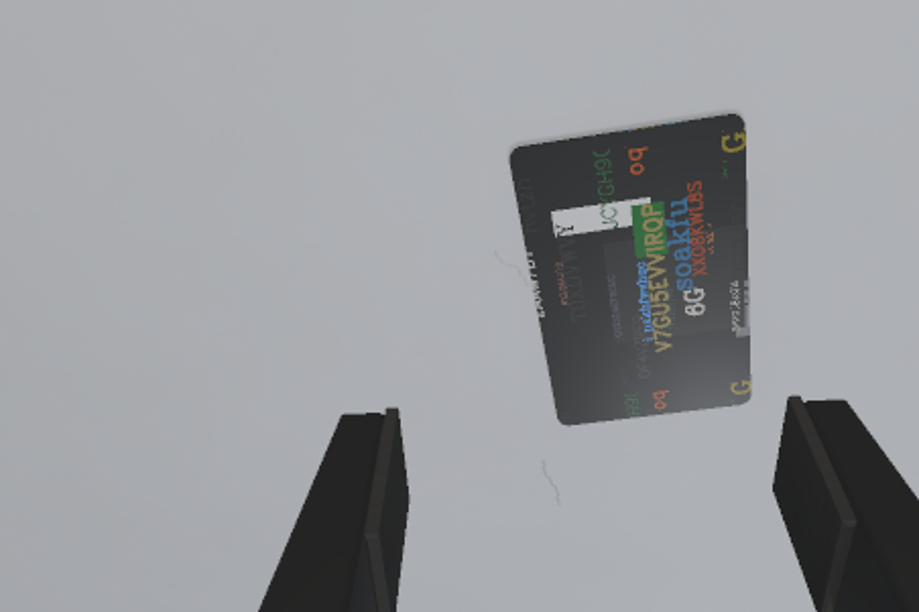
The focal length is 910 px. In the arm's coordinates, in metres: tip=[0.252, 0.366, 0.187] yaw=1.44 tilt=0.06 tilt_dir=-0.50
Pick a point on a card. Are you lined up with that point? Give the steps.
Card: pixel (641, 267)
Spot straight below the gripper: (566, 160)
Offset right in the picture: about 0.019 m
Offset up in the picture: about -0.030 m
Picture right, in the arm's axes = (cos(yaw), sin(yaw)) = (cos(1.44), sin(1.44)) = (0.130, 0.991)
Picture up, in the arm's axes = (-sin(yaw), cos(yaw)) = (-0.991, 0.130)
Move = offset right * picture right + offset up * picture up = 0.019 * (0.130, 0.991) + (-0.030) * (-0.991, 0.130) = (0.032, 0.015) m
New position = tip + move = (0.252, 0.366) + (0.032, 0.015) = (0.284, 0.381) m
Distance to move = sqrt(0.032^2 + 0.015^2) = 0.035 m
Lined up (within 0.02 m)? 0.035 >= 0.02, so no
